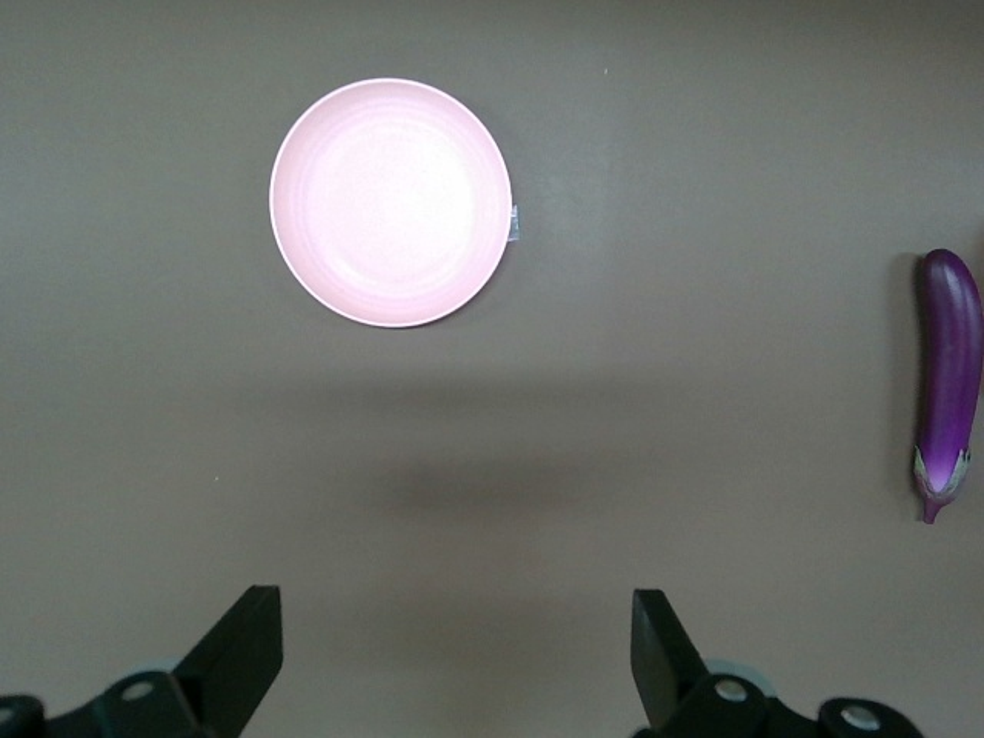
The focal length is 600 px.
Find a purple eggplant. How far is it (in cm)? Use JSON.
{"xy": [950, 299], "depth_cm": 50.0}
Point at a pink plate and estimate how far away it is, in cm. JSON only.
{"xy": [391, 196], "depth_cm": 50.3}
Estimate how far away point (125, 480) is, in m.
0.544
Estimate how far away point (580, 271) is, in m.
0.521
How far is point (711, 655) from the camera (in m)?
0.579
